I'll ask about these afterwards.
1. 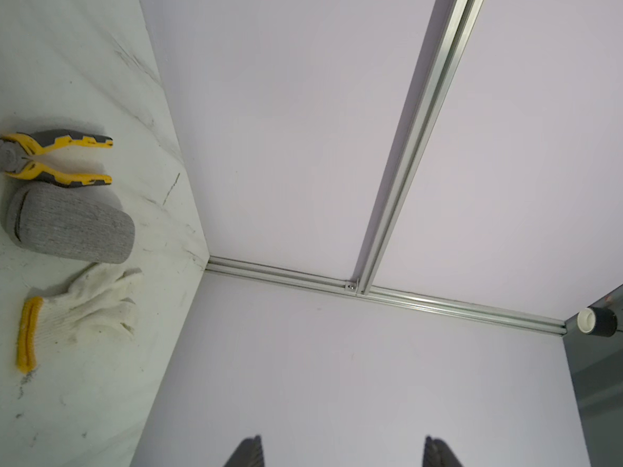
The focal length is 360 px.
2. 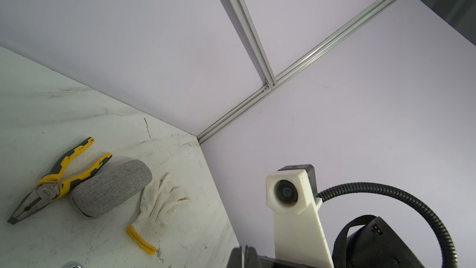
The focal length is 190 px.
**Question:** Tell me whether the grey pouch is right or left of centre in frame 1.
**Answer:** Left

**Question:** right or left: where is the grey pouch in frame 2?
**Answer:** Left

